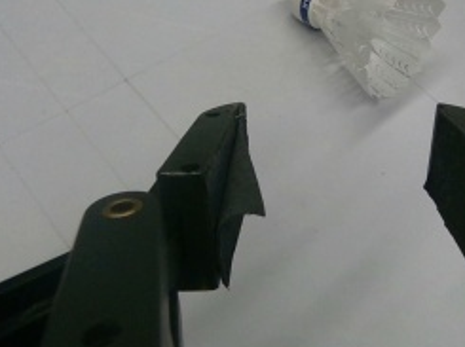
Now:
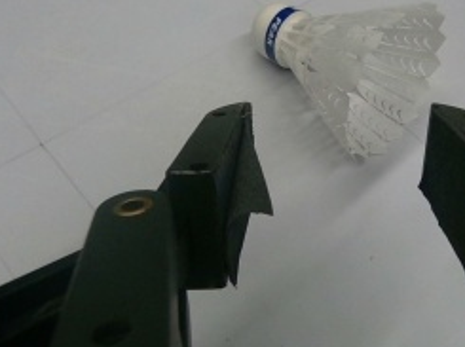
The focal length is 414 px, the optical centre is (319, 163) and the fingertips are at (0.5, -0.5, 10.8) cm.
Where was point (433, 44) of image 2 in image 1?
[436, 10]
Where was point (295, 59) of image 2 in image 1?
[325, 20]
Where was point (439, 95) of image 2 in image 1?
[440, 56]
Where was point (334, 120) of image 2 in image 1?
[359, 66]
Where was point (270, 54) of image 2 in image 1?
[304, 16]
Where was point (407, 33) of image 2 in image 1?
[414, 1]
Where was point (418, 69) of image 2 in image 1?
[423, 31]
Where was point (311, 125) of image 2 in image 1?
[336, 73]
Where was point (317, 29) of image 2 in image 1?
out of view
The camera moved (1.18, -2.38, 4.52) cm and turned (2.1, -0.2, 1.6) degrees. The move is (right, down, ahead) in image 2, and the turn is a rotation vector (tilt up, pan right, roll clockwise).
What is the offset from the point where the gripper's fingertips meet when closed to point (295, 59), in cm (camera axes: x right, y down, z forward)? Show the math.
In image 1: (325, 20)
Lens distortion: small
Corrected for the turn = (325, 20) rotated by (-2.1, 0.2, -1.6) degrees = (323, 37)
Parallax in x = 323 − 295 = 28 px
Pixels from centre = 323 − 319 = 4 px
Depth = (focal length × move right − pixels from centre × move ahead) ÷ parallax = (414 × 1.18 − 4 × 4.52) ÷ 28 = (488.52 − 18.08) ÷ 28 = 470.44 ÷ 28 = 16.8 cm
Right of the camera = (x − centre x) × depth ÷ focal length = (295 − 319) × 16.8 ÷ 414 = -1.0 cm
Down from the camera = (y − centre y) × depth ÷ focal length = (59 − 163) × 16.8 ÷ 414 = -4.2 cm
Offset = (right, down, depth) − fingertips = (-1.0, -4.2, 16.8) − (0.5, -0.5, 10.8) = (-1.5, -3.7, 6.0) cm
If I closed now, would that point be between the fingertips? no
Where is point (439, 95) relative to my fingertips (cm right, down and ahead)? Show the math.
In image 1: (440, 56)
Lens distortion: small, but there's too little parallax to triangulate reliably
Estimated depth ≈ 19.8 cm
Right of the camera = (x − centre x) × depth ÷ focal length = (439 − 319) × 19.8 ÷ 414 = 5.7 cm
Down from the camera = (y − centre y) × depth ÷ focal length = (95 − 163) × 19.8 ÷ 414 = -3.3 cm
Offset = (right, down, depth) − fingertips = (5.7, -3.3, 19.8) − (0.5, -0.5, 10.8) = (5.2, -2.8, 9.0) cm
If I closed now, would that point be between the fingertips? no
